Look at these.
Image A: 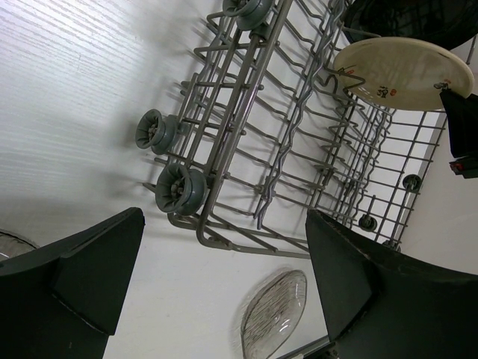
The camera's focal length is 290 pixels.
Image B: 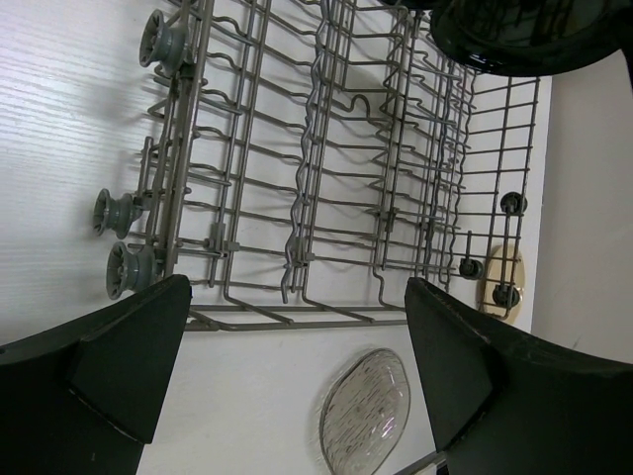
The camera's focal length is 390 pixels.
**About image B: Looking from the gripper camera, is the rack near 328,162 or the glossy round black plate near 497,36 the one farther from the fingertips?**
glossy round black plate

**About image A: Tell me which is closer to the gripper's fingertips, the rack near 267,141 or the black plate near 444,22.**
rack

